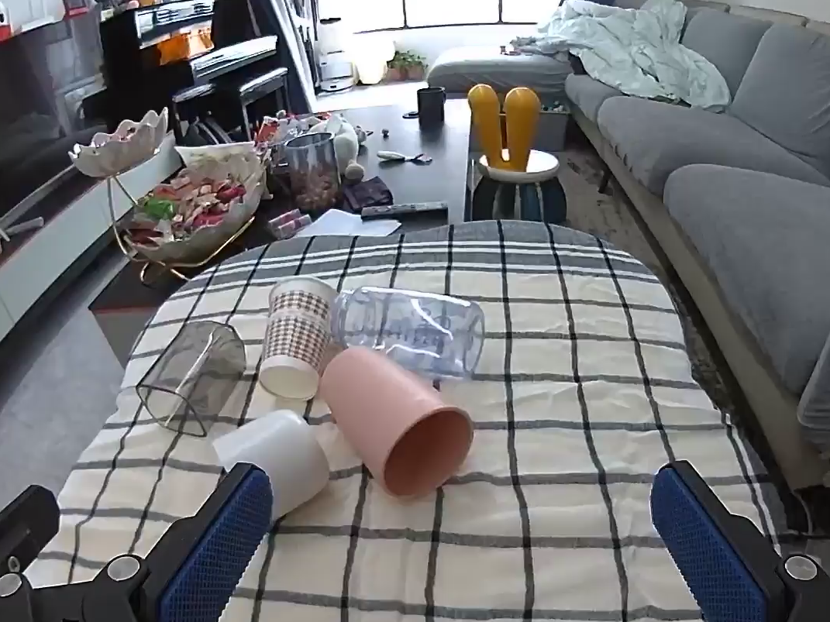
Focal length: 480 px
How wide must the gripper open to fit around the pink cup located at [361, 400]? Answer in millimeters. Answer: 64
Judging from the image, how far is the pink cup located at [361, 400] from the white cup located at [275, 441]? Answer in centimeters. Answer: 6.5
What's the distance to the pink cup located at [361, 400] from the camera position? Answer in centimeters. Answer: 31.4
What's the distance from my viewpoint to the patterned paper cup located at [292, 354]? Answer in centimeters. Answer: 36.5
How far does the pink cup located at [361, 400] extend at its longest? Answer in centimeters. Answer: 12.0
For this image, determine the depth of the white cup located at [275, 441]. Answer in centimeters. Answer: 28.5
